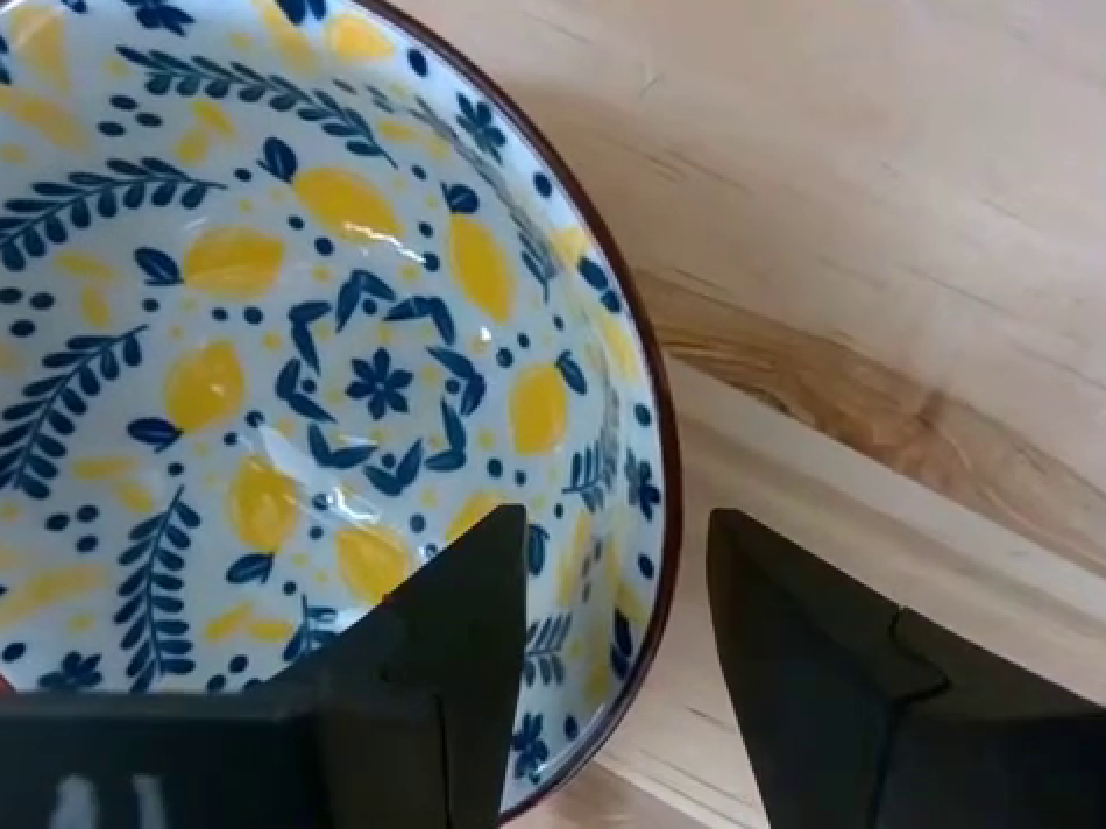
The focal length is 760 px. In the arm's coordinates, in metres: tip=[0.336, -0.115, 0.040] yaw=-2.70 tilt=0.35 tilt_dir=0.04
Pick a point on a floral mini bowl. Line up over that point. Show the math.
Floral mini bowl: at (254, 338)
Where the gripper would land: (632, 548)
Gap right in the picture ≈ -0.076 m
Gap up in the picture ≈ 0.026 m
Picture right, in the arm's axes = (cos(yaw), sin(yaw)) = (cos(-2.70), sin(-2.70)) = (-0.904, -0.427)
Picture up, in the arm's axes = (-sin(yaw), cos(yaw)) = (0.427, -0.904)
Move = gap right * picture right + gap up * picture up = -0.076 * (-0.904, -0.427) + 0.026 * (0.427, -0.904) = (0.080, 0.009) m
Goal = tip + move = (0.336, -0.115) + (0.080, 0.009) = (0.416, -0.106) m
Length of the move = sqrt(0.080^2 + 0.009^2) = 0.081 m
Already lined up (within 0.02 m)? 0.081 >= 0.02, so no
